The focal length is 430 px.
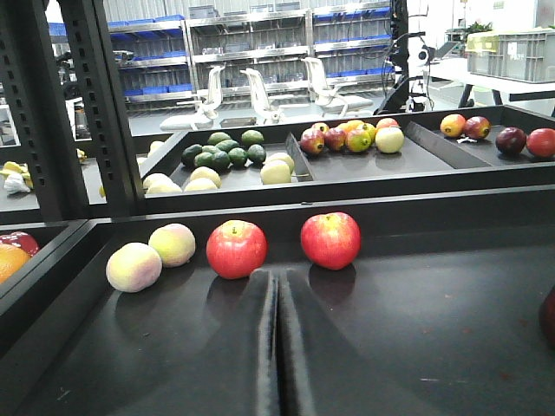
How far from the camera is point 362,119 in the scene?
1548 mm

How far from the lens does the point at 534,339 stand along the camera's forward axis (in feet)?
1.688

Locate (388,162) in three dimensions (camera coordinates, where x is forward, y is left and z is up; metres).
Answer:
(1.250, -0.333, 0.097)

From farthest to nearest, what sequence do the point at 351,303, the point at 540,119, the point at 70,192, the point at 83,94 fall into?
the point at 540,119 > the point at 70,192 > the point at 83,94 > the point at 351,303

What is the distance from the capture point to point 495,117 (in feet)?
5.041

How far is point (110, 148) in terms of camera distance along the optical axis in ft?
2.613

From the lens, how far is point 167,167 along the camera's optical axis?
4.225 feet

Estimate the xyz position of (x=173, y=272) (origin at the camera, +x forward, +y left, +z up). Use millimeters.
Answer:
(749, 176, -134)

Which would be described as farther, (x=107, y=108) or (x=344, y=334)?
(x=107, y=108)

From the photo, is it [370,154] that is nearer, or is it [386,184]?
[386,184]

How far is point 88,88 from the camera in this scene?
0.758 meters

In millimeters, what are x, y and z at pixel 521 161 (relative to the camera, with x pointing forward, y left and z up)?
(1145, -655, 91)

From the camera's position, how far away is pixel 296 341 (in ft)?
0.265

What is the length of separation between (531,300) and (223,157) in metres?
0.899

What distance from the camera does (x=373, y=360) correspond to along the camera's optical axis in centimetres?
50.3

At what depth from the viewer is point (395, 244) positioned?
77.5cm

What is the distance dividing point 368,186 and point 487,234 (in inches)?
9.42

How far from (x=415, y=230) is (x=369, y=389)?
785mm

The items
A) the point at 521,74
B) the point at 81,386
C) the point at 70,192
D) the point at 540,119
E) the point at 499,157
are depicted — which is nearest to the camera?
the point at 81,386

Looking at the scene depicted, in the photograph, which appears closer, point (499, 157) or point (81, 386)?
point (81, 386)

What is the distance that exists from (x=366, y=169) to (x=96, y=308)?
788 millimetres

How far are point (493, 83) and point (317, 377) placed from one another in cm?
244.6

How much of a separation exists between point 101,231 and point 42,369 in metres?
0.309
